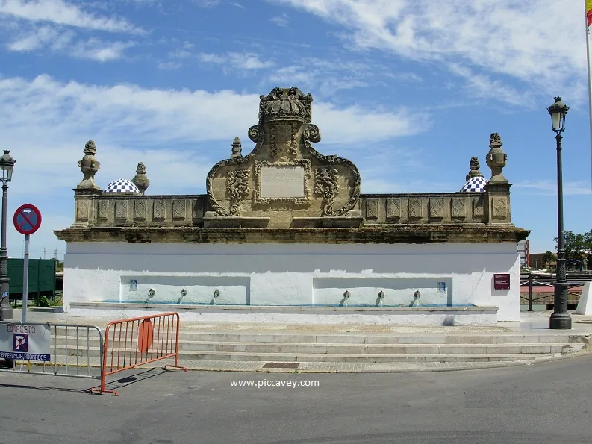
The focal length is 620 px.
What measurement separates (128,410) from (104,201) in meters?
12.4

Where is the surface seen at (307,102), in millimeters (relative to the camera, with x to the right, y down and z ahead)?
(348, -3715, 19219)

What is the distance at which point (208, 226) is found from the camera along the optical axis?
19389 millimetres

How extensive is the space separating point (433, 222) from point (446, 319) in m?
3.15

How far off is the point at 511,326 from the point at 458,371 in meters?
5.33

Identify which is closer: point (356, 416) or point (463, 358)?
point (356, 416)

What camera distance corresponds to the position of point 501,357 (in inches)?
513

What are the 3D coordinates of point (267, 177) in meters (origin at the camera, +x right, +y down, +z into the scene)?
(-0.88, -1.39, 19.16)

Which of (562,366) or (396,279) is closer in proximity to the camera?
(562,366)

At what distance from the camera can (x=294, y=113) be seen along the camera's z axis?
1889 cm

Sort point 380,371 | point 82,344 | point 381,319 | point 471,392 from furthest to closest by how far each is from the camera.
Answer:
point 381,319 → point 82,344 → point 380,371 → point 471,392

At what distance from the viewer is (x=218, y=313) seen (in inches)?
701

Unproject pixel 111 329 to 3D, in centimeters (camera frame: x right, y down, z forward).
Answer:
(-480, 280, 1608)

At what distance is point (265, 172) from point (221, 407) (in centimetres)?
1090

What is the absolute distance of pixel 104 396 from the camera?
977 centimetres

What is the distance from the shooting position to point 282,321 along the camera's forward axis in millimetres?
17750

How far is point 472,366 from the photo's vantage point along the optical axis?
12.3m

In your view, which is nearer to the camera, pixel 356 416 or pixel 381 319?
pixel 356 416

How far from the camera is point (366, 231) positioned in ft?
60.3

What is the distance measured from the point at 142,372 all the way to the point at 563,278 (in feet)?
36.2

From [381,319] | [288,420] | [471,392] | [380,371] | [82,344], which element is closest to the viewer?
[288,420]

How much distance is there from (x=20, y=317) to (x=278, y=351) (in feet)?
35.4

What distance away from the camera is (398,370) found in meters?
11.9
